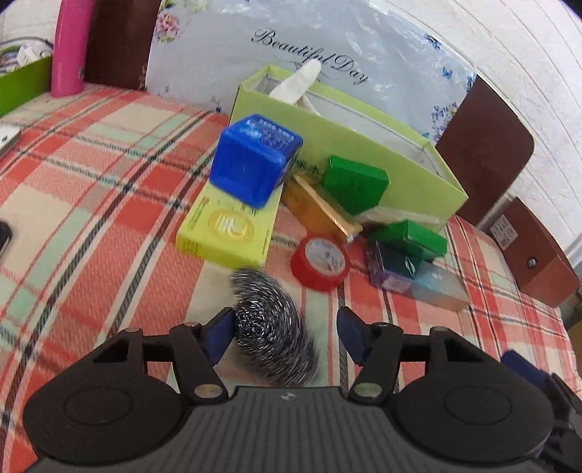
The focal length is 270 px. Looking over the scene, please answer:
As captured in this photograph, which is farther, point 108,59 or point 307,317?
point 108,59

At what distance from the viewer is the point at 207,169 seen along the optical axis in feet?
0.811

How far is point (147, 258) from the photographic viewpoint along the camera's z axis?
0.167 meters

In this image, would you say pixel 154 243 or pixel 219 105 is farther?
pixel 219 105

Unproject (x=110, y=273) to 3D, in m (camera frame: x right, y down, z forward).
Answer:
(-0.116, 0.018, 0.149)

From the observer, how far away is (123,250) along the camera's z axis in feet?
0.533

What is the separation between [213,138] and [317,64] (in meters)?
0.150

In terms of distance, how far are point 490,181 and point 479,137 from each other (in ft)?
0.325

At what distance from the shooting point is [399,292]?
234 millimetres

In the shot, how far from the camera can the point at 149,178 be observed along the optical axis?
0.212 meters

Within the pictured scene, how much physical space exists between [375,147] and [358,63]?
168 mm

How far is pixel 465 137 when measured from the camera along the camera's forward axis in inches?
13.57

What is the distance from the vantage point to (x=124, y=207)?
0.184m

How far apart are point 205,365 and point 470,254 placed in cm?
41.6

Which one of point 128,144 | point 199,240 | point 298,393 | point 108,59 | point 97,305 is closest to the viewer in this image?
point 298,393

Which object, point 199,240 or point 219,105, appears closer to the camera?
point 199,240

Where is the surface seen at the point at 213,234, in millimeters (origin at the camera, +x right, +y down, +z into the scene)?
(-51, -8, 179)

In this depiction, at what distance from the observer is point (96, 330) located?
12.3 centimetres

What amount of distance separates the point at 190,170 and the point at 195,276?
0.115 meters

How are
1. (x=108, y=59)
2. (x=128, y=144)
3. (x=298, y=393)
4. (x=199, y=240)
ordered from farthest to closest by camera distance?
(x=108, y=59) > (x=128, y=144) > (x=199, y=240) > (x=298, y=393)

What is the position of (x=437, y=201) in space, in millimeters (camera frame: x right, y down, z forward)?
(162, -49, 261)

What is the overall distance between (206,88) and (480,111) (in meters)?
0.425

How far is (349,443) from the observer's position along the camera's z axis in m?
0.043
